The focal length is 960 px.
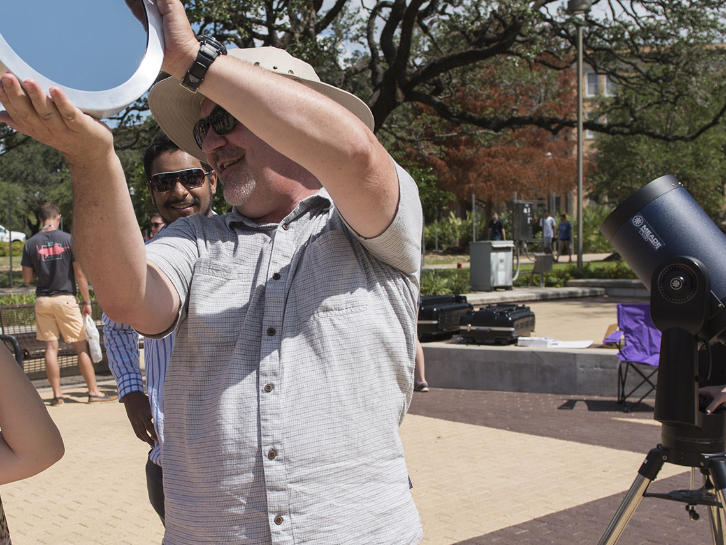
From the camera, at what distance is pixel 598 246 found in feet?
160

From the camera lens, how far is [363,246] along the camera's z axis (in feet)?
7.33

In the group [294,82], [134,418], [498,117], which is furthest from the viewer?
[498,117]

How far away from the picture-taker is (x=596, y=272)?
29.8m

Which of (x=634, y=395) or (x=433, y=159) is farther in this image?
(x=433, y=159)

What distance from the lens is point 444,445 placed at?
28.7 feet

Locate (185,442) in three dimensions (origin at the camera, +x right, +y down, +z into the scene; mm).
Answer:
(-406, 390, 2153)

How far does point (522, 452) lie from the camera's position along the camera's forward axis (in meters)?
8.43

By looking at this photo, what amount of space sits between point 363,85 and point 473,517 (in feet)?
53.2

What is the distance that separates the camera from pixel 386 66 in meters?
20.2

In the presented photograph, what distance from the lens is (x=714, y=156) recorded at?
135ft

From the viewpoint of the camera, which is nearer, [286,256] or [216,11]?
[286,256]

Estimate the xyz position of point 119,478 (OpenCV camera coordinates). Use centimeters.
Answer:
(-193, 163, 738)

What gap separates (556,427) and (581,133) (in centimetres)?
1633

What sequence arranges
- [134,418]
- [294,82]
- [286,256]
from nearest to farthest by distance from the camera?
[294,82] < [286,256] < [134,418]

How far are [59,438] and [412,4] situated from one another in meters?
17.4

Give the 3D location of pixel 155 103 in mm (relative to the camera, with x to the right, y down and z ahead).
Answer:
(-545, -445, 2466)

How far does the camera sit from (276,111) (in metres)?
1.83

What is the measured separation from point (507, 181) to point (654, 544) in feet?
115

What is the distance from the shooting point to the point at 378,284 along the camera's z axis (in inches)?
88.1

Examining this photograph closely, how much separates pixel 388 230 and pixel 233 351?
441 mm

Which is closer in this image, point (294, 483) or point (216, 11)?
point (294, 483)

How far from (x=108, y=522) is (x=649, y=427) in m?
5.38
